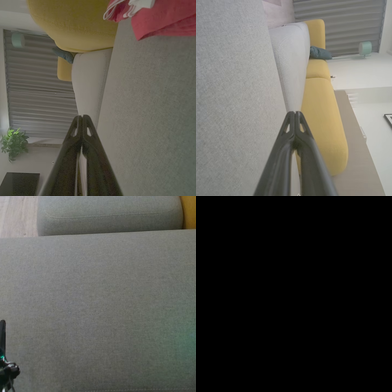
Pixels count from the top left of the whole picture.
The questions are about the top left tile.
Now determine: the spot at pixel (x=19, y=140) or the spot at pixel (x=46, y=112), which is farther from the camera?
The spot at pixel (x=46, y=112)
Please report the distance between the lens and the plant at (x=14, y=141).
Approx. 3.06 meters
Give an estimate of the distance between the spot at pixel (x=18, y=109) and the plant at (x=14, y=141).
Approx. 1.05 meters
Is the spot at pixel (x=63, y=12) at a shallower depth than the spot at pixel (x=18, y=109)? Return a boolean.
True
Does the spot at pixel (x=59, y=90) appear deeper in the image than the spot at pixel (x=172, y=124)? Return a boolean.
True
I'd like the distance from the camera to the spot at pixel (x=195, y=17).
Approx. 0.13 meters
